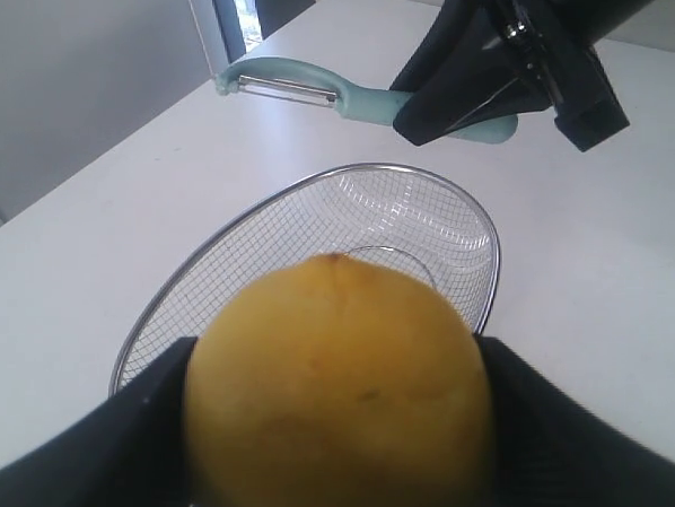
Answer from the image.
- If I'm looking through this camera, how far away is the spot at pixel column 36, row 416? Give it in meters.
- Close to 0.443 meters.
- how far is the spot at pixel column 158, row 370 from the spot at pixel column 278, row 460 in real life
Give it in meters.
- Close to 0.031 meters.
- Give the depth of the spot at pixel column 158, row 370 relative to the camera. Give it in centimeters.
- Maybe 9.9 centimeters.
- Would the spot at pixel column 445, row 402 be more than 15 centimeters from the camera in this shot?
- No.
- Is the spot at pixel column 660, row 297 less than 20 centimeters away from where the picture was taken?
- No.
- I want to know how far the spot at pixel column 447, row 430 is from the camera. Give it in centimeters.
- About 8.5 centimeters.
